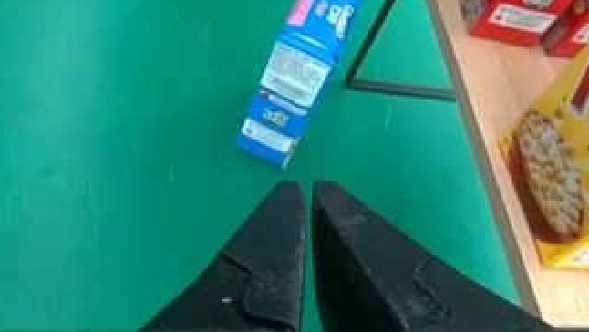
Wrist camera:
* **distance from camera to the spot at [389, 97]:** 52.1 cm.
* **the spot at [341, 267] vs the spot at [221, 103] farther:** The spot at [221, 103].
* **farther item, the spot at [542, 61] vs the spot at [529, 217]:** The spot at [542, 61].
